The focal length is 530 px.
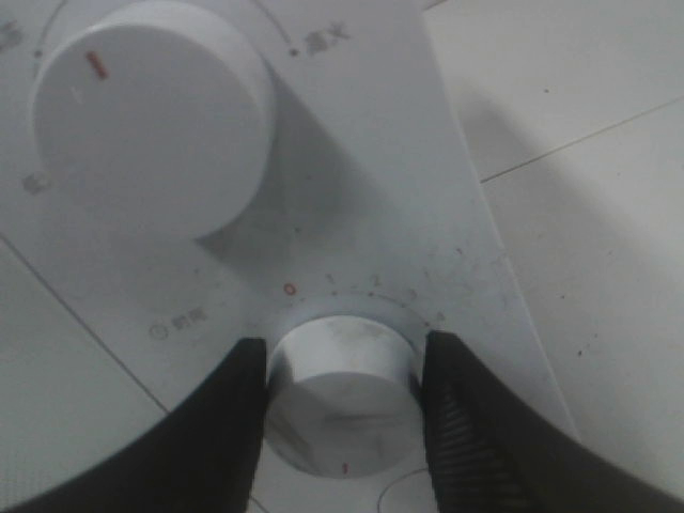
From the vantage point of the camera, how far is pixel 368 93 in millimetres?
98

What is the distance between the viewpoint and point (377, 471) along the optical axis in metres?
0.123

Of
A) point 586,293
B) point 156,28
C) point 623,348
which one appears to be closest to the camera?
point 156,28

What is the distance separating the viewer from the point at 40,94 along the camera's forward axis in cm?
8.0

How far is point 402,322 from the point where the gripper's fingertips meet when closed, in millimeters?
18

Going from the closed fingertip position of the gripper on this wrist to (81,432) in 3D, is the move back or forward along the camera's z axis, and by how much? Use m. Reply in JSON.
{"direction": "forward", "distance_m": 0.020}

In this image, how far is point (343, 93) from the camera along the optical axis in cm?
9.8

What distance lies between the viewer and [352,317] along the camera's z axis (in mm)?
121

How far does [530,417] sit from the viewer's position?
0.274 ft

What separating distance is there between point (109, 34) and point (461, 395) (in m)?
0.078

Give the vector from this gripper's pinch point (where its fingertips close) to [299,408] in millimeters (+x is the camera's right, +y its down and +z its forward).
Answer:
(-9, 5, -7)

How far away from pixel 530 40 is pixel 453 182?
55.2 cm

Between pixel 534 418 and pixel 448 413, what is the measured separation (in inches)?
0.71

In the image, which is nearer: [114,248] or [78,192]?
[78,192]

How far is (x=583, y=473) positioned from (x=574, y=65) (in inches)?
19.31

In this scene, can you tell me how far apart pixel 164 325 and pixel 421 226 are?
63 millimetres

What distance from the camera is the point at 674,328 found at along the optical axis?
0.753 ft

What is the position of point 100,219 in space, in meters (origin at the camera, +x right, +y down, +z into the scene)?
(-0.041, -0.003, 0.091)

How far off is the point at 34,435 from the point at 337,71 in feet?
0.402

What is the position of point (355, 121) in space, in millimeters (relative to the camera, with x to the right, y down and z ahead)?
(3, -22, 101)

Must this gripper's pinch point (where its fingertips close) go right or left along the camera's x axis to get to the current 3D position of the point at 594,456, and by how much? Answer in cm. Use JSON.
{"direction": "right", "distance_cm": 3.4}

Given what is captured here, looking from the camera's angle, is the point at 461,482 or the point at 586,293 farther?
the point at 586,293

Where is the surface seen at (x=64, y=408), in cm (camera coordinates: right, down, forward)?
(-7.0, 4.4, 13.6)

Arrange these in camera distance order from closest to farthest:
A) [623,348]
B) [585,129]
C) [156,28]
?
[156,28]
[623,348]
[585,129]

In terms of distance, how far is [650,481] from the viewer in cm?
18.5

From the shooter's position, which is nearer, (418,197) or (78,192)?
(78,192)

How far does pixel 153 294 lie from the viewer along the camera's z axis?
0.389 feet
